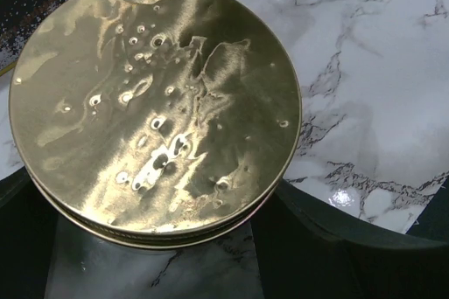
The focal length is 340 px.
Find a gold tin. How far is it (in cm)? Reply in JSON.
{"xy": [155, 96], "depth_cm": 9.5}
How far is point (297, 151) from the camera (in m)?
0.17
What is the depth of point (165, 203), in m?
0.08
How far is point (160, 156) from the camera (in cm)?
8.8
